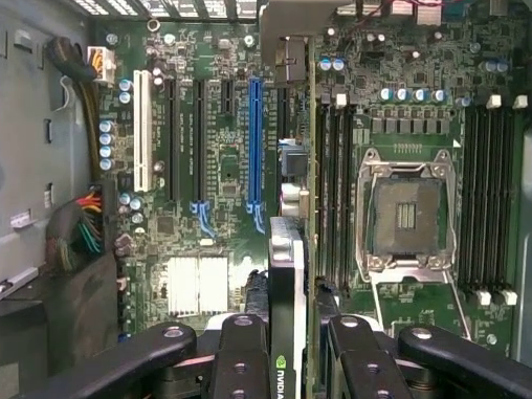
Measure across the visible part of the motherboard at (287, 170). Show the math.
True size ~ 31.2 cm
Edge pixels: (101, 162), (516, 180)
Apparent size = sqrt((516 - 101)**2 + (180 - 162)**2) = 415 px
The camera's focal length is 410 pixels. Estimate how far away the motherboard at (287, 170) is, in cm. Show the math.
Depth = focal length * true size / apparent size = 410 * 31.2 / 415 = 30.8 cm
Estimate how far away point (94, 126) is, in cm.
29.9
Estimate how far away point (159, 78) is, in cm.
29.5
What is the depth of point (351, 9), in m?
0.29
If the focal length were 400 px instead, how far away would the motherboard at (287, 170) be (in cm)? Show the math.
Depth = focal length * true size / apparent size = 400 * 31.2 / 415 = 30.1 cm
